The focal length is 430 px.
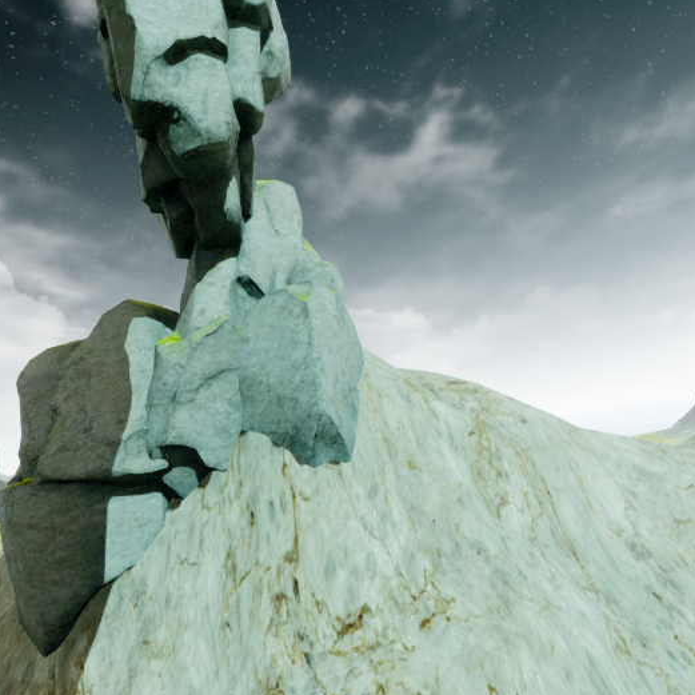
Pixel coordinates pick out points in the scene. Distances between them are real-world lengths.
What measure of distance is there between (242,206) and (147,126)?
408cm

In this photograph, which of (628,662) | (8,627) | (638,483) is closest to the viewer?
(628,662)

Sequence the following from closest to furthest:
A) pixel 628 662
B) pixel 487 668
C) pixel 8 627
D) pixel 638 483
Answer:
pixel 487 668
pixel 628 662
pixel 8 627
pixel 638 483

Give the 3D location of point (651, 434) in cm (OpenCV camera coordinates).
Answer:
(3129, 898, 4494)

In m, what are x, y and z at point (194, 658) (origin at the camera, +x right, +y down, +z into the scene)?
(-4.45, 8.99, 12.21)

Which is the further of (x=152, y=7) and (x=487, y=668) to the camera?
(x=152, y=7)

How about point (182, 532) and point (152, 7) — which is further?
point (182, 532)

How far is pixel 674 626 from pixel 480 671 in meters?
6.65

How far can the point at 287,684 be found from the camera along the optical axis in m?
11.1

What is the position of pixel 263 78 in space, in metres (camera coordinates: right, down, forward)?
(-3.15, -10.01, 15.78)

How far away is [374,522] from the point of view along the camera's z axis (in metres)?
13.7

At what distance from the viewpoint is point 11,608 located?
47.0ft

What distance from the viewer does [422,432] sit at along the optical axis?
619 inches

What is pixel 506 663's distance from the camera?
10897 mm

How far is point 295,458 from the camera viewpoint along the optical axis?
568 inches

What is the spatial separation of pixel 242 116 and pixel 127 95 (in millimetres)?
3473

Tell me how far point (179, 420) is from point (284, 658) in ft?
24.5

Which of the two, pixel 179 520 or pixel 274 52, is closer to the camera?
pixel 179 520

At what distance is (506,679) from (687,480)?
11328 mm

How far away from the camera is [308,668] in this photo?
37.2ft

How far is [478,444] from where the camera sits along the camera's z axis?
15965 millimetres

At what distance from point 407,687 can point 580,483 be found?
9.37 metres

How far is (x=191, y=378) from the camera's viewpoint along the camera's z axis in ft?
45.6
